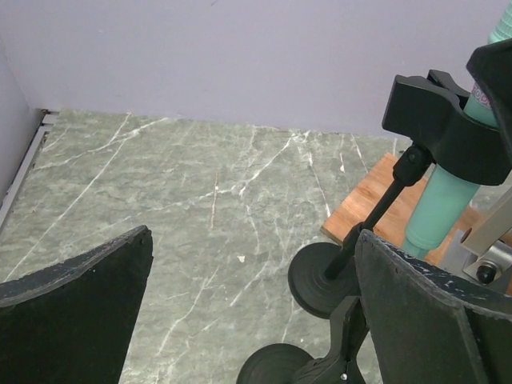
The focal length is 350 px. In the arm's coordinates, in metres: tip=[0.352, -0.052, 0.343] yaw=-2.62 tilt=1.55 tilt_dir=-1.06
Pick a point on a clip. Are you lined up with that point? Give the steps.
Clip: pixel (442, 132)
Spot straight below the gripper: (217, 376)
Error right in the picture: about 0.129 m
Error up in the picture: about 0.101 m
Picture right, in the arm's axes = (cos(yaw), sin(yaw)) = (cos(-2.62), sin(-2.62)) = (-0.867, -0.498)
Picture up, in the arm's axes = (-sin(yaw), cos(yaw)) = (0.498, -0.867)
Move = error right * picture right + error up * picture up = 0.129 * (-0.867, -0.498) + 0.101 * (0.498, -0.867) = (-0.062, -0.152) m
Target = tip + move = (0.352, -0.052) + (-0.062, -0.152) = (0.290, -0.204) m
Length of the move = sqrt((-0.062)^2 + (-0.152)^2) = 0.164 m
Lined up (within 0.02 m)? 0.164 >= 0.02, so no
